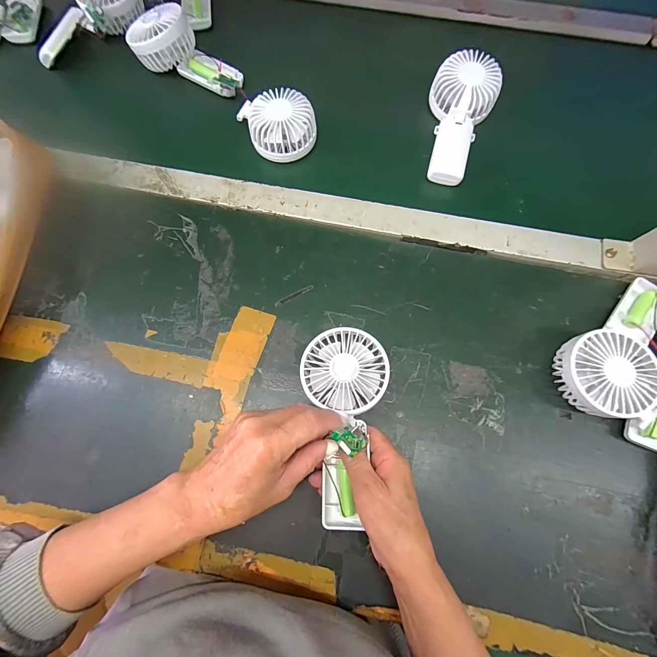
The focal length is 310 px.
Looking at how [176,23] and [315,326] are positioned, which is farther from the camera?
[176,23]

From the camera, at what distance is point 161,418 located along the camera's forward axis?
343 mm

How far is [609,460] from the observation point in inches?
12.87

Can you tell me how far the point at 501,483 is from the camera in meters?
0.323

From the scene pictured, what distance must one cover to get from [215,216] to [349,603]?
1.479 ft

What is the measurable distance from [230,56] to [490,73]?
41.7cm

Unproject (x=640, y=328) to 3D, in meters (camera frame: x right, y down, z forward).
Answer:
(0.350, 0.000, 0.352)

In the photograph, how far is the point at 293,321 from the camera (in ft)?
1.224

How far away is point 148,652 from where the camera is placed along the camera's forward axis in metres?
0.199

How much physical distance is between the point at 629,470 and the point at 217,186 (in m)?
0.574

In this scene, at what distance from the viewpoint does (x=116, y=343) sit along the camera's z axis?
361 millimetres

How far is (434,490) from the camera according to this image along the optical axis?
0.321 metres

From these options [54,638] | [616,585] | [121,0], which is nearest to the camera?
[54,638]

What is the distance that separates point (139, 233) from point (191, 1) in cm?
40.3

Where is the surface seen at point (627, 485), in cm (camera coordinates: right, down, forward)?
(30.7, 16.1, 32.2)

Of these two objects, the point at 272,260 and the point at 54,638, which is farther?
the point at 272,260

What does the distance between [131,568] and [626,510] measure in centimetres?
44.9

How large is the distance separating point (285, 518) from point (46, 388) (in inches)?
11.81

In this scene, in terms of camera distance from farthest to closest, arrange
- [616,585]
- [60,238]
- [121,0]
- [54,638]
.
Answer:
1. [121,0]
2. [60,238]
3. [616,585]
4. [54,638]

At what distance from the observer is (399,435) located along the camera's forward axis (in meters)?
0.336

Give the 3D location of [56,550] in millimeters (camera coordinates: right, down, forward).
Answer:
(-199, 162, 229)

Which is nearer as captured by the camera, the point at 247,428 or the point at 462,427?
the point at 247,428

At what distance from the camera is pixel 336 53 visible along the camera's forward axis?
1.844 ft
